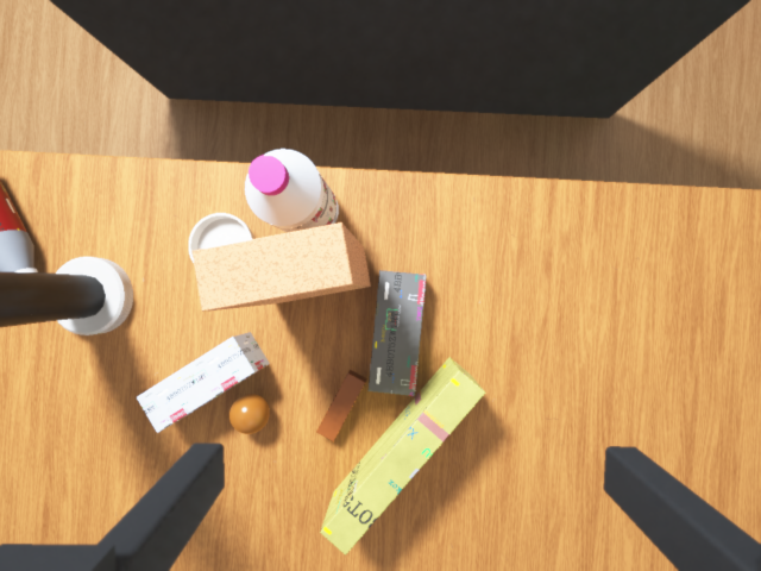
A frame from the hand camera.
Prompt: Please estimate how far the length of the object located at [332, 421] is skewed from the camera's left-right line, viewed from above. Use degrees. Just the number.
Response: 62

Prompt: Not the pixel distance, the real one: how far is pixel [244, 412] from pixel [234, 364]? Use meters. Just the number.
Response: 0.05

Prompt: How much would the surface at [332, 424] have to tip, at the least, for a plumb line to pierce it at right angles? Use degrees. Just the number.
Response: 0

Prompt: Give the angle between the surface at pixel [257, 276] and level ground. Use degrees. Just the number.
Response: 0

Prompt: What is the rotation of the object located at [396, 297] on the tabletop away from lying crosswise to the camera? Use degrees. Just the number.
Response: 85

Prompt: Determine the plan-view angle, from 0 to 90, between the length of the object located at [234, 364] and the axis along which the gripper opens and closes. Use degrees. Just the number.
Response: 32

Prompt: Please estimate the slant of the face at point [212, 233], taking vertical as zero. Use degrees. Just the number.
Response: 90

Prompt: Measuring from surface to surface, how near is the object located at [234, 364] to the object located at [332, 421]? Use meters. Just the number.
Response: 0.09

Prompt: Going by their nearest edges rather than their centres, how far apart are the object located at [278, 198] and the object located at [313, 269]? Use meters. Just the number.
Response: 0.02

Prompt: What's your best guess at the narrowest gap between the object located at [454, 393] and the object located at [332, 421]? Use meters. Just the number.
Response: 0.04

